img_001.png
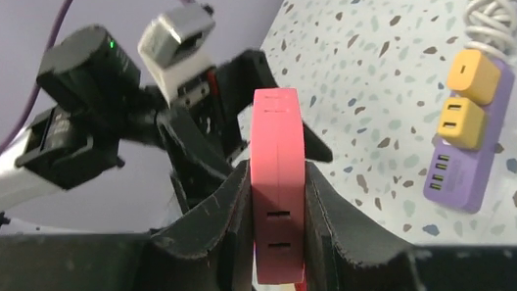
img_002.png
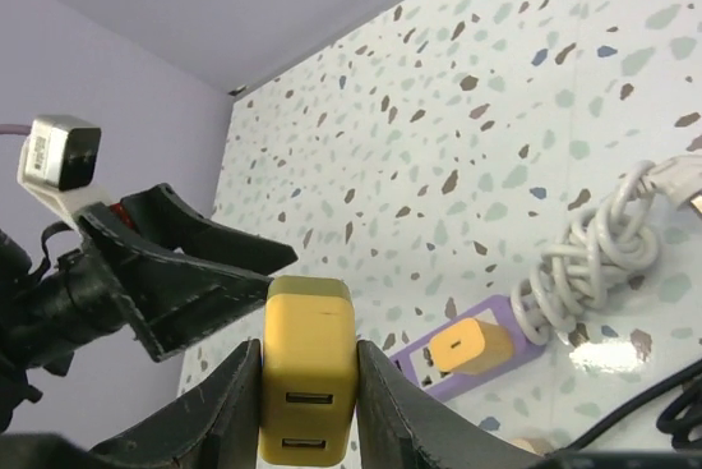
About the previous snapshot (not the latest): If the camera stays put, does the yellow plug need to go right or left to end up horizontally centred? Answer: left
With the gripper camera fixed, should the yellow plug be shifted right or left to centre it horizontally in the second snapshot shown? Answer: left
